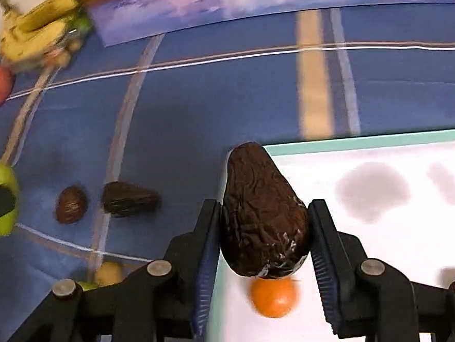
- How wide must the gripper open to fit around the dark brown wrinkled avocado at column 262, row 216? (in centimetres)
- Roughly 3.1 cm.
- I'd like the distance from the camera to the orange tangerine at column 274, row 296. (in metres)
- Roughly 0.187 m.
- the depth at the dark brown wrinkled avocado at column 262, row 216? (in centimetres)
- Roughly 10.6 cm.
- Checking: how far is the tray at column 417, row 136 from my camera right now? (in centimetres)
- Roughly 22.4 cm.
